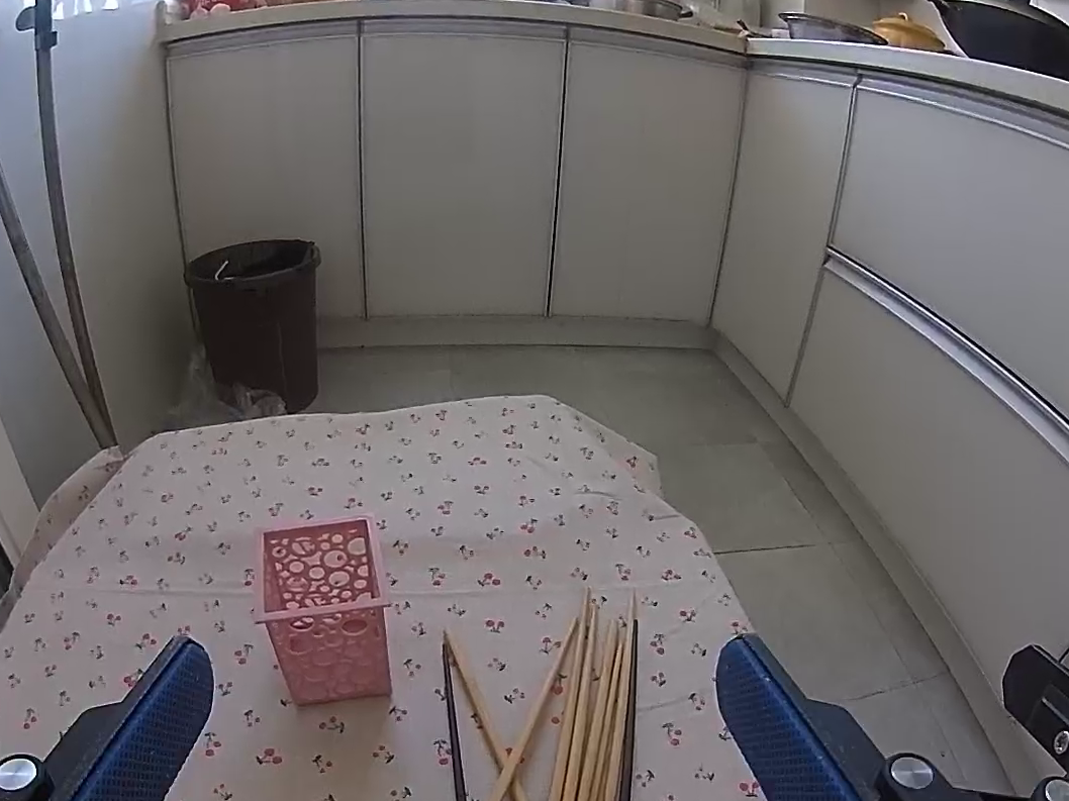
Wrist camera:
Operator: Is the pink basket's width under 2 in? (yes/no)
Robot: No
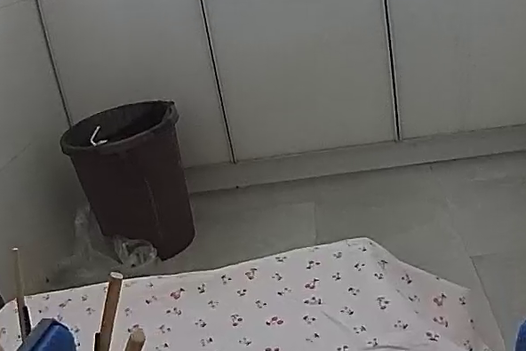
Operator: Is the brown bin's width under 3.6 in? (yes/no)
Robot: No
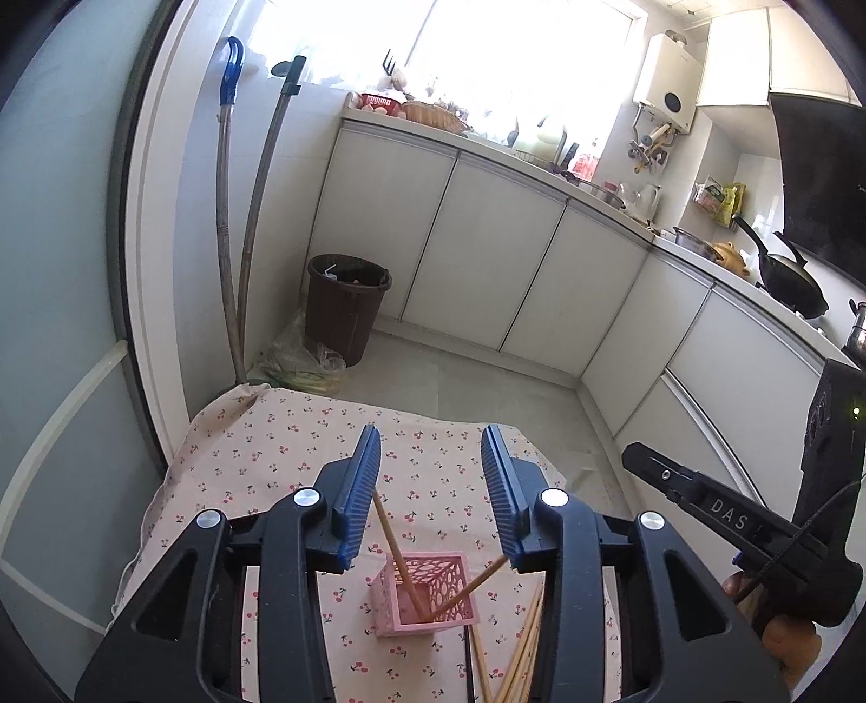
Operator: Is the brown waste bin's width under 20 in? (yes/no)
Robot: Yes
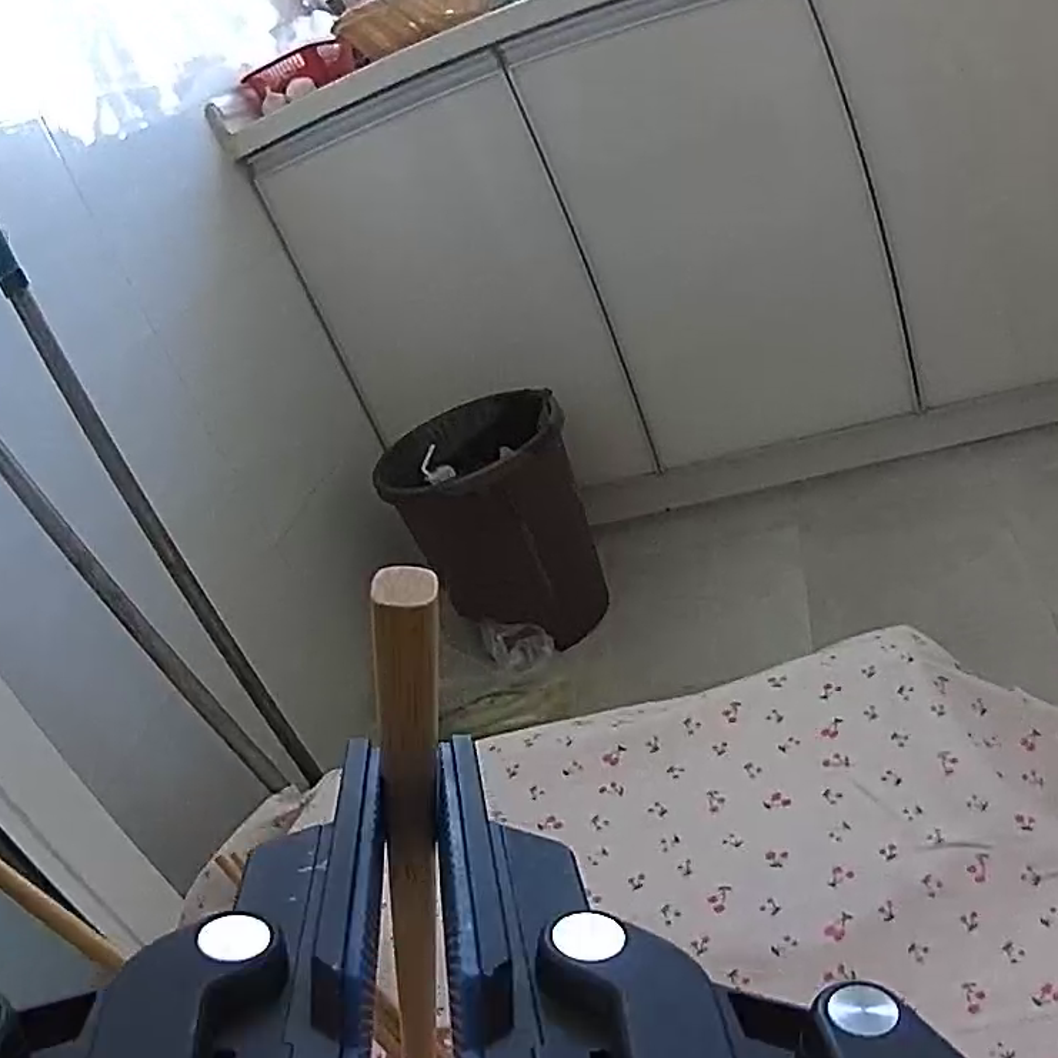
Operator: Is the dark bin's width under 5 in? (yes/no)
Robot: No
